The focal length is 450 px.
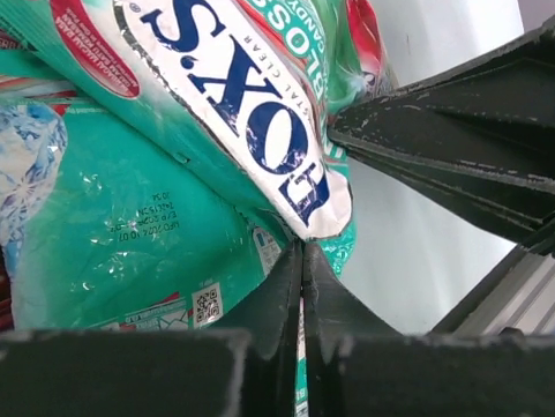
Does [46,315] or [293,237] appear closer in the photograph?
[46,315]

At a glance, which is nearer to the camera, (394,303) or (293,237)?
(293,237)

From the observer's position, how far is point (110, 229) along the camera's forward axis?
0.410 feet

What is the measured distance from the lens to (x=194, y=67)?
0.395 feet

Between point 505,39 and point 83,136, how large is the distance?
35.3cm

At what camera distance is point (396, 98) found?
16.1cm

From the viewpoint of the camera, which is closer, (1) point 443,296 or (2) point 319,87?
(2) point 319,87

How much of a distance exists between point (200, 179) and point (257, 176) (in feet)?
0.07

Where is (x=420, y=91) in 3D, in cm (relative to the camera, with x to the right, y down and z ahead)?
(5.2, -4.2, 16.0)

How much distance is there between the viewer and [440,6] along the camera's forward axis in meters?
0.30

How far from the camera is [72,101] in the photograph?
0.409 feet

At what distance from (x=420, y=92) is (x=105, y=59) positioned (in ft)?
0.34

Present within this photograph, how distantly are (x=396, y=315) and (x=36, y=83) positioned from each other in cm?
21.5

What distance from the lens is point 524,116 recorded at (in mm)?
147

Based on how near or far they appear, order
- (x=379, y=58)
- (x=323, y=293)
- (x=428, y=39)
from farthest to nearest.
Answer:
(x=428, y=39) → (x=379, y=58) → (x=323, y=293)

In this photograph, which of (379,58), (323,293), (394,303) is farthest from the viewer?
(394,303)

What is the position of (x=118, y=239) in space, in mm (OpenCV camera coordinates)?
(-43, 8, 126)

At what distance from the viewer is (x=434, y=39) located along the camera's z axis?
0.29m

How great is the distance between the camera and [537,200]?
13.8 centimetres

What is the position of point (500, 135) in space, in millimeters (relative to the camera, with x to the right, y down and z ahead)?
(76, -25, 149)

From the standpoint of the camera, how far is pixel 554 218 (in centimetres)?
14.1

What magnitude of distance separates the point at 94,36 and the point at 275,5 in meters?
0.06

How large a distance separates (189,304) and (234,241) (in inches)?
0.97
